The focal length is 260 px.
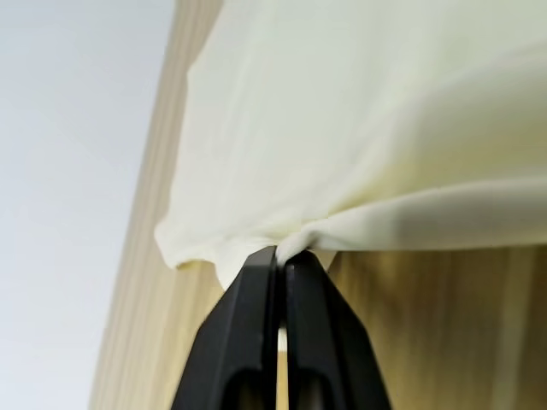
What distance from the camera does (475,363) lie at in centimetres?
8.5

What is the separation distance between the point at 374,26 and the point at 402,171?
8.1 centimetres

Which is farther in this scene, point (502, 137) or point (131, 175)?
point (131, 175)

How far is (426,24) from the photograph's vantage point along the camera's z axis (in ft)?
0.345

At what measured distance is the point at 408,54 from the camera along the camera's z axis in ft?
0.363

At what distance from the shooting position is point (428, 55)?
0.337 ft

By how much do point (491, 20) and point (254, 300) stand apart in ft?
0.399

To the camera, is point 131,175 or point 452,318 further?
point 131,175

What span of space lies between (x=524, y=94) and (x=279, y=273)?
93mm

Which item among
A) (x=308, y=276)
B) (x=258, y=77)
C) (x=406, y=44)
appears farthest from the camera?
(x=258, y=77)

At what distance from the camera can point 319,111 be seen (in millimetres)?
151

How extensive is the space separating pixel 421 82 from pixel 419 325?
9.3 cm

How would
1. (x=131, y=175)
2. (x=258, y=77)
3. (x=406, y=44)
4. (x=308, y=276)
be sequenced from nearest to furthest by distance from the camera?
(x=308, y=276) < (x=406, y=44) < (x=258, y=77) < (x=131, y=175)

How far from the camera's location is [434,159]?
0.093 meters

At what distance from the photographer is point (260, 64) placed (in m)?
0.201

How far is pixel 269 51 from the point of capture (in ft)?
0.634

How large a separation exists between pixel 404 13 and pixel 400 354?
14.3 cm

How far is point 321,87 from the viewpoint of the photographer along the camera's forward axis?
0.500ft

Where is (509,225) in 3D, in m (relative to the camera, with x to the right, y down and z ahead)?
(0.070, 0.001, 0.078)

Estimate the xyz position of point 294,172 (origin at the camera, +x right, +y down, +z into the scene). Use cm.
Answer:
(1.0, -3.0, 15.8)

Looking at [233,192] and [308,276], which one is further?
[233,192]

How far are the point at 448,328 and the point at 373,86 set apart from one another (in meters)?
0.107

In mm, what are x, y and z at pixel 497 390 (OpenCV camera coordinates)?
(69, 53, 80)
